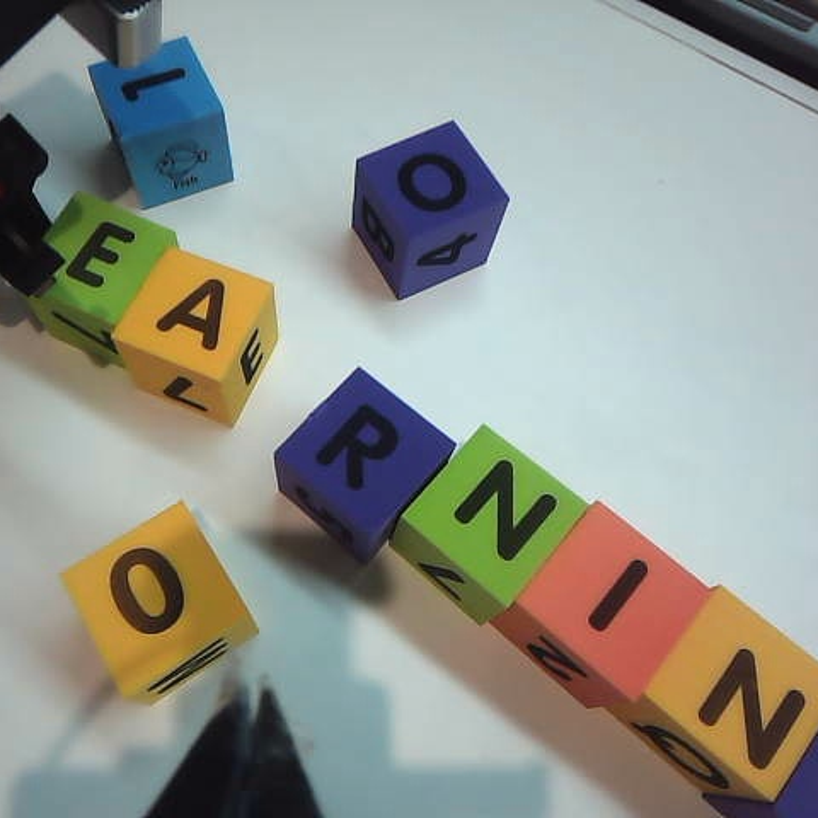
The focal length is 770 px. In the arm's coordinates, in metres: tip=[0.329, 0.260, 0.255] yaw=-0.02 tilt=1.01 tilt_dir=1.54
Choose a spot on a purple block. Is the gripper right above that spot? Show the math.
Purple block: pixel (430, 203)
Spot straight below the gripper: (290, 764)
Gap right in the picture ≈ 0.053 m
Gap up in the picture ≈ 0.224 m
Picture right, in the arm's axes = (cos(yaw), sin(yaw)) = (cos(-0.02), sin(-0.02)) = (1.000, -0.020)
Picture up, in the arm's axes = (-sin(yaw), cos(yaw)) = (0.020, 1.000)
Move = gap right * picture right + gap up * picture up = 0.053 * (1.000, -0.020) + 0.224 * (0.020, 1.000) = (0.057, 0.223) m
Target = tip + move = (0.329, 0.260) + (0.057, 0.223) = (0.386, 0.483) m
Length of the move = sqrt(0.057^2 + 0.223^2) = 0.230 m
Lined up (within 0.02 m)? 0.230 >= 0.02, so no
